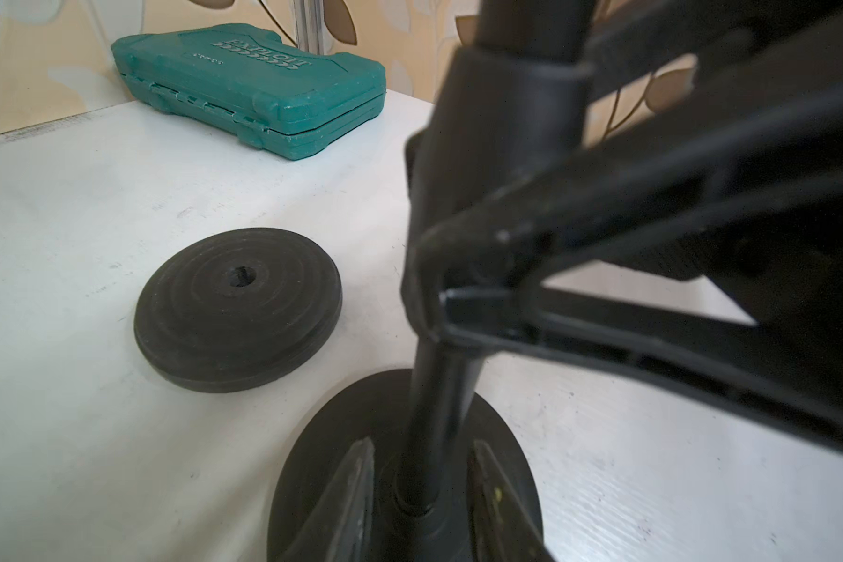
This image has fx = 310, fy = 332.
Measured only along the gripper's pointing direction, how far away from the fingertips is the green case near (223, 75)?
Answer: The fingertips would draw even with the green case near (223, 75) after a forward move of 29.3cm.
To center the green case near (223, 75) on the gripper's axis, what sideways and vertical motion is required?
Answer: Aligning the claw with the green case near (223, 75) in the gripper's own frame takes 19.1cm left and 11.8cm up.
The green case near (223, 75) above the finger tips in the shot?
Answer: Yes.
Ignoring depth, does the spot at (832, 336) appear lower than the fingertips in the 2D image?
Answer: No.
